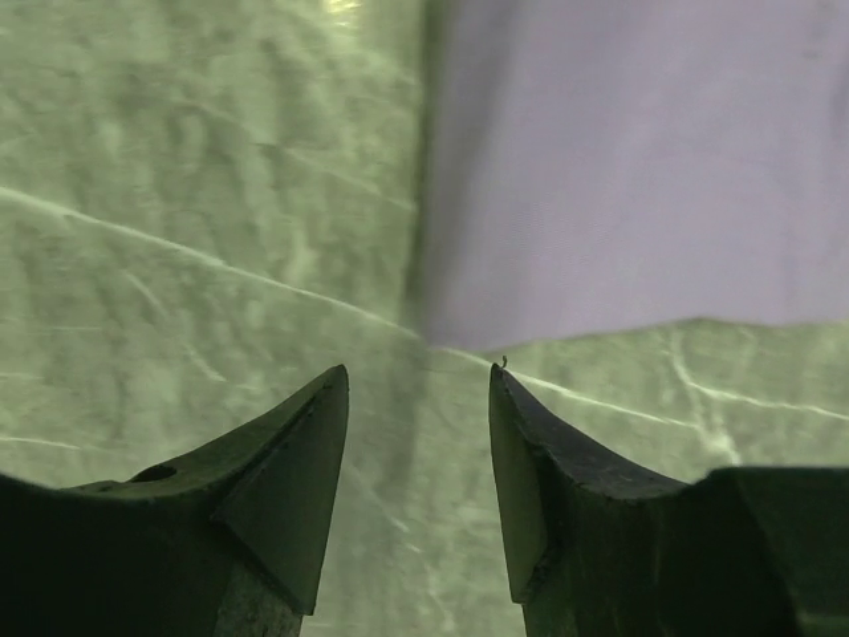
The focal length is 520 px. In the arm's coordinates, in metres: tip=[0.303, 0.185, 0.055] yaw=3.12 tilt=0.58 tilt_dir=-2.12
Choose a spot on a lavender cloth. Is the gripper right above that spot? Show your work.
Lavender cloth: pixel (641, 165)
Spot straight below the gripper: (383, 326)
Offset right in the image: about 0.099 m
Offset up in the image: about 0.053 m
Image right, in the arm's axes = (cos(yaw), sin(yaw)) = (cos(3.12), sin(3.12)) = (-1.000, 0.022)
Image up, in the arm's axes = (-sin(yaw), cos(yaw)) = (-0.022, -1.000)
Move = offset right * image right + offset up * image up = 0.099 * (-1.000, 0.022) + 0.053 * (-0.022, -1.000) = (-0.100, -0.051) m
Target = tip + move = (0.303, 0.185) + (-0.100, -0.051) = (0.203, 0.134) m
Length of the move = sqrt((-0.100)^2 + (-0.051)^2) = 0.112 m
Lined up (within 0.02 m)? 0.112 >= 0.02, so no
